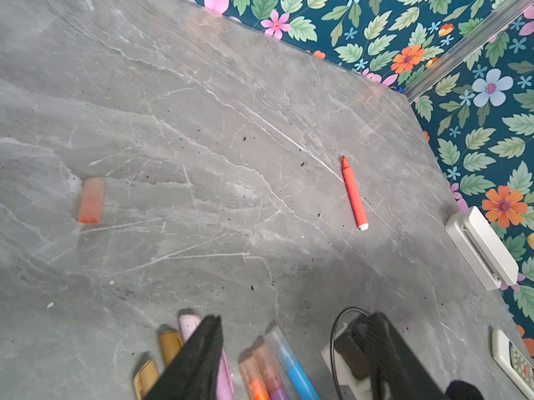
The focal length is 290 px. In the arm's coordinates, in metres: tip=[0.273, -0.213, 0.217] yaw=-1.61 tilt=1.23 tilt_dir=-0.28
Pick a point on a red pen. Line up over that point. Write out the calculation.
Red pen: pixel (356, 201)
Spot straight below the gripper: (144, 387)
Gap right in the picture ≈ 0.239 m
Gap up in the picture ≈ 0.232 m
Picture right, in the arm's axes = (cos(yaw), sin(yaw)) = (cos(-1.61), sin(-1.61)) = (-0.039, -0.999)
Picture up, in the arm's axes = (-sin(yaw), cos(yaw)) = (0.999, -0.039)
Move = gap right · picture right + gap up · picture up = 0.239 · (-0.039, -0.999) + 0.232 · (0.999, -0.039) = (0.222, -0.248) m
Target = tip + move = (0.273, -0.213) + (0.222, -0.248) = (0.495, -0.461) m
Length of the move = √(0.222² + (-0.248)²) = 0.333 m
Lined up before the move (within 0.02 m)? 0.333 ≥ 0.02, so no
